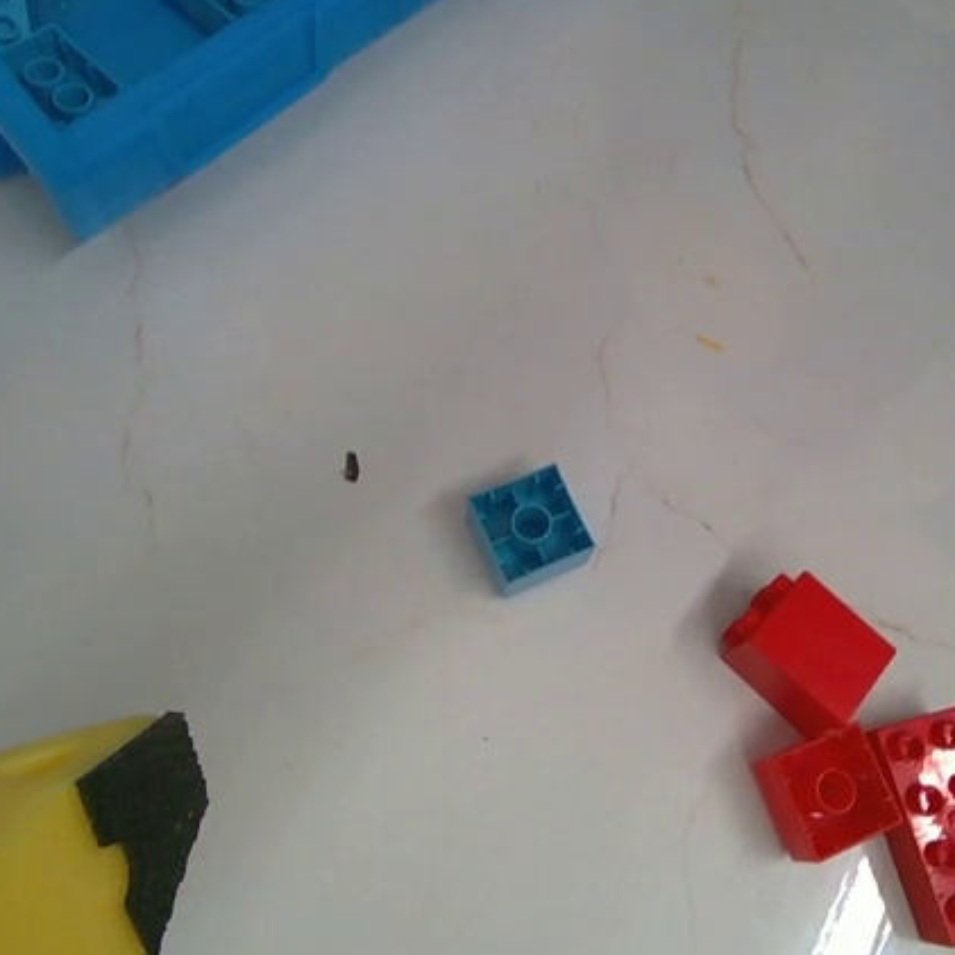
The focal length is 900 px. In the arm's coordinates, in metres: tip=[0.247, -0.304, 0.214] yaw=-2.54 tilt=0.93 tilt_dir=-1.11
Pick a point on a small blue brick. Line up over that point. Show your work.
Small blue brick: at (531, 531)
Going straight down, the gripper lands at: (504, 840)
Gap right in the image ≈ 0.004 m
Gap up in the image ≈ 0.092 m
Image right, in the arm's axes = (cos(yaw), sin(yaw)) = (cos(-2.54), sin(-2.54)) = (-0.824, -0.566)
Image up, in the arm's axes = (-sin(yaw), cos(yaw)) = (0.566, -0.824)
Move = gap right × image right + gap up × image up = 0.004 × (-0.824, -0.566) + 0.092 × (0.566, -0.824) = (0.049, -0.078) m
Goal = tip + move = (0.247, -0.304) + (0.049, -0.078) = (0.296, -0.382) m
Distance to move = √(0.049² + (-0.078)²) = 0.092 m
Lined up before moving (within 0.02 m)? 0.092 ≥ 0.02, so no
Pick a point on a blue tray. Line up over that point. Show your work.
Blue tray: at (189, 60)
Going straight down, the gripper lands at: (504, 840)
Gap right in the image ≈ -0.121 m
Gap up in the image ≈ 0.235 m
Image right, in the arm's axes = (cos(yaw), sin(yaw)) = (cos(-2.54), sin(-2.54)) = (-0.824, -0.566)
Image up, in the arm's axes = (-sin(yaw), cos(yaw)) = (0.566, -0.824)
Move = gap right × image right + gap up × image up = -0.121 × (-0.824, -0.566) + 0.235 × (0.566, -0.824) = (0.233, -0.125) m
Goal = tip + move = (0.247, -0.304) + (0.233, -0.125) = (0.480, -0.429) m
Distance to move = √(0.233² + (-0.125)²) = 0.264 m
Lined up before moving (within 0.02 m)? 0.264 ≥ 0.02, so no
